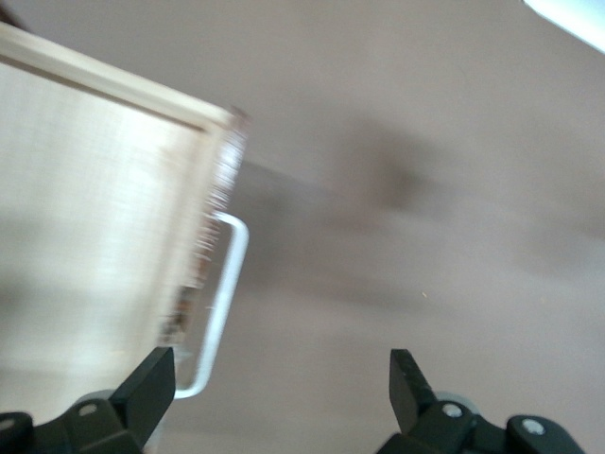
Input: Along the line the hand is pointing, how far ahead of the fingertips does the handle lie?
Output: Roughly 302 millimeters.
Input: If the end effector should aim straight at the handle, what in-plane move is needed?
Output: Left: 75 millimeters, up: 20 millimeters.
